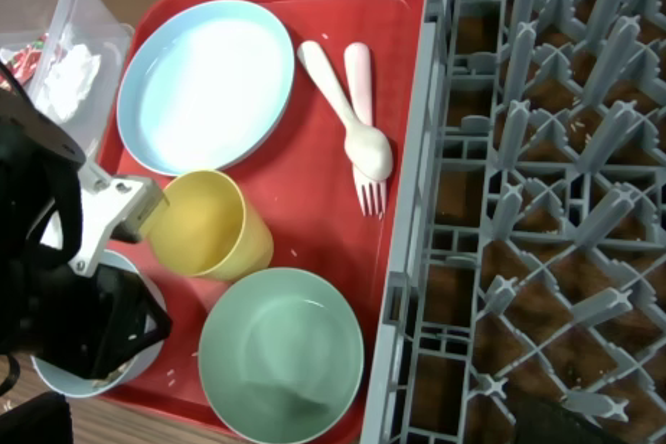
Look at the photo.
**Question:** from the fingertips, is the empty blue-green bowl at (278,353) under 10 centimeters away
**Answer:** Nope

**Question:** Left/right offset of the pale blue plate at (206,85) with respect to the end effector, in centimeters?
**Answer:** My estimate is 9 centimeters to the left.

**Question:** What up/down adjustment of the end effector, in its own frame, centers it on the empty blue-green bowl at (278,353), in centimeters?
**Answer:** Go 16 centimeters down.

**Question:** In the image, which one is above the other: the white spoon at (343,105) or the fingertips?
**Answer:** The white spoon at (343,105) appears above the fingertips in the image.

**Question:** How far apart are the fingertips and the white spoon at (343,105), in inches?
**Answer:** Estimated at 13 inches.

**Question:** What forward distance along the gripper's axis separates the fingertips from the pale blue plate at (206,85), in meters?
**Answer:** About 0.41 meters along the axis.

